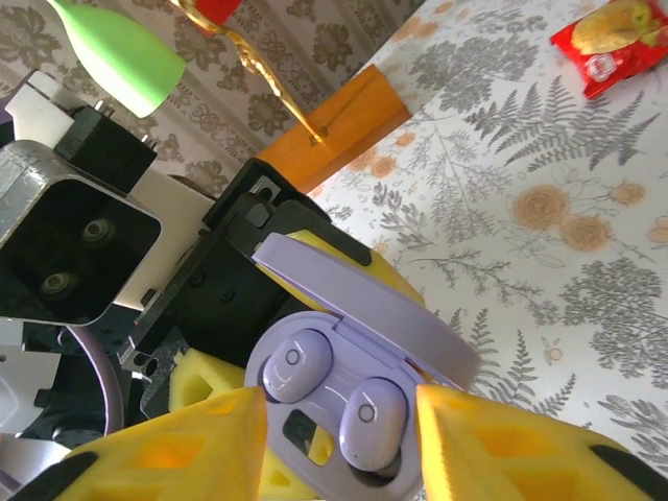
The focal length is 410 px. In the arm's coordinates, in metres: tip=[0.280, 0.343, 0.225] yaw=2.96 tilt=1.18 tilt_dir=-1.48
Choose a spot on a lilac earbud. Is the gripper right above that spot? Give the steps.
Lilac earbud: pixel (300, 364)
Spot straight below the gripper: (355, 411)
Error right in the picture ≈ -0.014 m
Error up in the picture ≈ 0.013 m
Picture right, in the arm's axes = (cos(yaw), sin(yaw)) = (cos(2.96), sin(2.96)) = (-0.984, 0.181)
Picture up, in the arm's axes = (-sin(yaw), cos(yaw)) = (-0.181, -0.984)
Move = error right × picture right + error up × picture up = -0.014 × (-0.984, 0.181) + 0.013 × (-0.181, -0.984) = (0.011, -0.015) m
Target = tip + move = (0.280, 0.343) + (0.011, -0.015) = (0.291, 0.328) m
Distance to move = √(0.011² + (-0.015)²) = 0.019 m
Lined up (within 0.02 m)? 0.019 < 0.02, so yes
